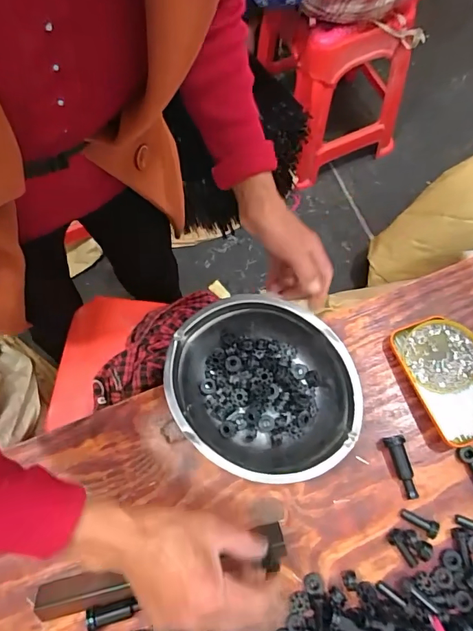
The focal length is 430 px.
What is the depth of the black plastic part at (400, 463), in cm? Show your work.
Edge pixels: (390, 436), (417, 498)
True span ≈ 7.5 cm
Span in pixels = sqrt((417 - 390)^2 + (498 - 436)^2) = 68 px
Distance from the camera = focal length * true span / span in pixels = 430 * 7.5 / 68 = 47.4 cm
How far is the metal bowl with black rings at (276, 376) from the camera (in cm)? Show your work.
Edge pixels: (163, 388), (362, 389)
True span ≈ 22.4 cm
Span in pixels = sqrt((362 - 163)^2 + (389 - 388)^2) = 199 px
Distance from the camera = focal length * true span / span in pixels = 430 * 22.4 / 199 = 48.4 cm
